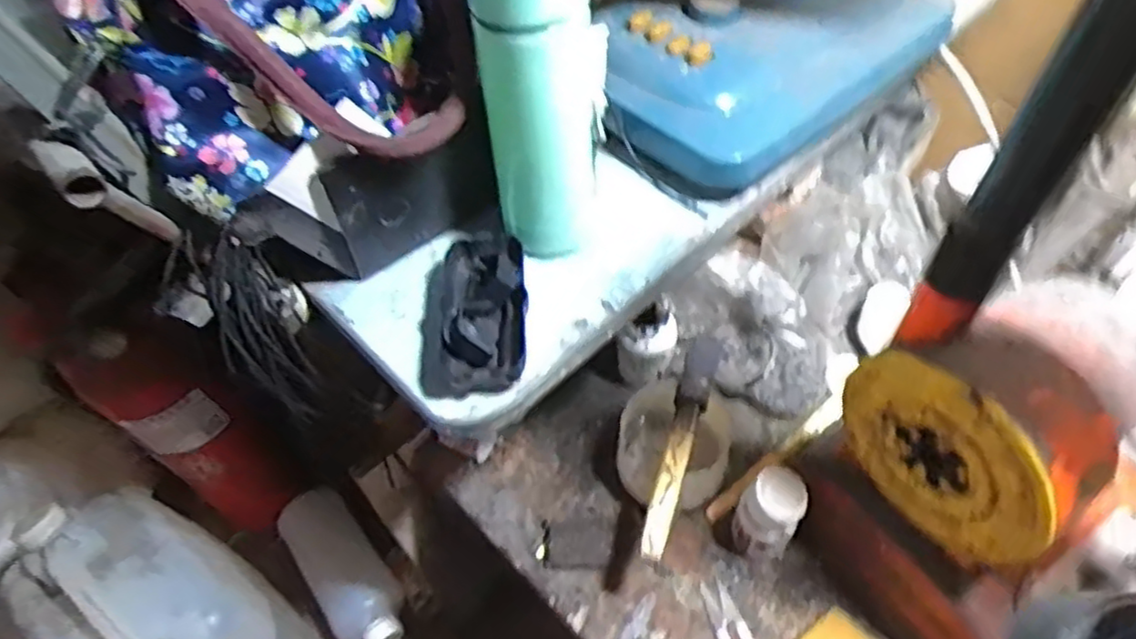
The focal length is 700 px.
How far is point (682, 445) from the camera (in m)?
0.50
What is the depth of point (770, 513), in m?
0.50
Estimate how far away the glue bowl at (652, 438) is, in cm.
55.8
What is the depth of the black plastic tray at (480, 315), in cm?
43.6
